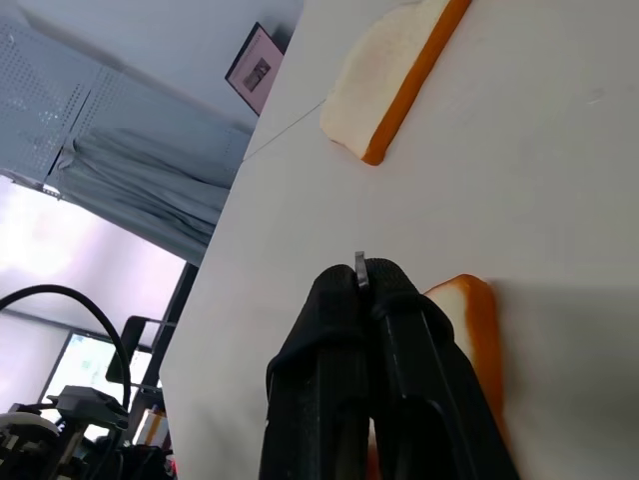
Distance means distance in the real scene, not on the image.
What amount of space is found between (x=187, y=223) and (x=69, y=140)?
1.554ft

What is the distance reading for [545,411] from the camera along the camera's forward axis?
0.106 meters

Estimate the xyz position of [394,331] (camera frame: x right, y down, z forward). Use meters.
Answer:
(0.013, 0.015, 0.066)

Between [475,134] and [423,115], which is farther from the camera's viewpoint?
[423,115]

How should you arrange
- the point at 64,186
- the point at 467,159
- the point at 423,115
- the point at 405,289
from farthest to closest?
1. the point at 64,186
2. the point at 423,115
3. the point at 467,159
4. the point at 405,289

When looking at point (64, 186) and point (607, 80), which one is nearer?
point (607, 80)

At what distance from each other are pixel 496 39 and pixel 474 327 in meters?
0.143

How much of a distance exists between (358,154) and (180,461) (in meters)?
0.326

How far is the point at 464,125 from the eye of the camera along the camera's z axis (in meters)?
0.184

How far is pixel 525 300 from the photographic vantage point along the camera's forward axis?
0.123 metres

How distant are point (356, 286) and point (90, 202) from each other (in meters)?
1.480

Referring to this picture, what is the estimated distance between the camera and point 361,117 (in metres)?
0.263

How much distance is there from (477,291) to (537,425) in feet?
0.135

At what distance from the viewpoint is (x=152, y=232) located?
54.85 inches

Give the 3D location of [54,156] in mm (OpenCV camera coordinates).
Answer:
(-873, -281, 1307)

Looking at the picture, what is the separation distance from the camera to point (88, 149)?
1328 mm

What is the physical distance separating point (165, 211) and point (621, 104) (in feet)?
4.701

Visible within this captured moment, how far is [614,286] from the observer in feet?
0.335

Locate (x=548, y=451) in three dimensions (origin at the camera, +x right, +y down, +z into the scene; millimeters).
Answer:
(61, 55, 101)

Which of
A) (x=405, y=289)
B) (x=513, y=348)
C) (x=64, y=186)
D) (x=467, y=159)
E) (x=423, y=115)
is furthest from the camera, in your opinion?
(x=64, y=186)

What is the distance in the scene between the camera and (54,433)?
9.26 inches

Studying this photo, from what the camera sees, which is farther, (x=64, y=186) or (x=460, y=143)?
(x=64, y=186)

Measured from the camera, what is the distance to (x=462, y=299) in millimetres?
129
